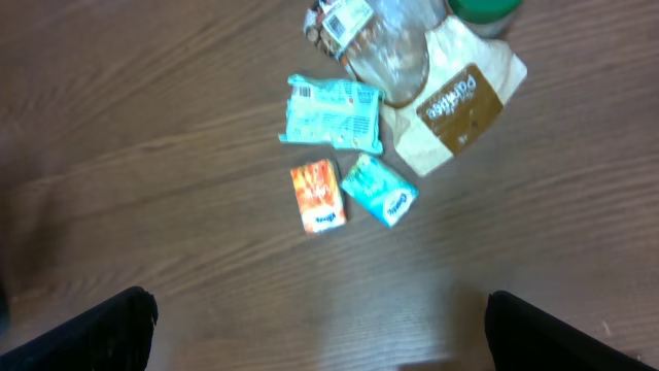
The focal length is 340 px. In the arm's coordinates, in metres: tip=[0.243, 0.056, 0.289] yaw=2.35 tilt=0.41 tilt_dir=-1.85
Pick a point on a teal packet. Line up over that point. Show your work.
Teal packet: at (333, 112)
Where the gripper would land: (380, 198)
Offset right in the image ~ -0.054 m
Offset up in the image ~ 0.092 m
Image right, in the arm's axes = (cos(yaw), sin(yaw)) = (cos(2.35), sin(2.35)) = (-0.703, 0.711)
Image up, in the arm's axes = (-sin(yaw), cos(yaw)) = (-0.711, -0.703)
Move = offset right * image right + offset up * image up = -0.054 * (-0.703, 0.711) + 0.092 * (-0.711, -0.703) = (-0.027, -0.103) m
New position = tip + move = (0.243, 0.056) + (-0.027, -0.103) = (0.216, -0.047) m
Distance to move = sqrt((-0.027)**2 + (-0.103)**2) = 0.106 m
Lined up before the move (within 0.02 m)? 0.106 >= 0.02, so no
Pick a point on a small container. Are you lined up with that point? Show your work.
Small container: at (486, 15)
Where the gripper would land: (380, 198)
Offset right in the image ~ 0.089 m
Offset up in the image ~ 0.164 m
Image right, in the arm's axes = (cos(yaw), sin(yaw)) = (cos(2.35), sin(2.35)) = (-0.703, 0.711)
Image up, in the arm's axes = (-sin(yaw), cos(yaw)) = (-0.711, -0.703)
Move = offset right * image right + offset up * image up = 0.089 * (-0.703, 0.711) + 0.164 * (-0.711, -0.703) = (-0.179, -0.052) m
New position = tip + move = (0.243, 0.056) + (-0.179, -0.052) = (0.064, 0.004) m
Distance to move = sqrt((-0.179)**2 + (-0.052)**2) = 0.186 m
Lined up (within 0.02 m)? 0.186 >= 0.02, so no
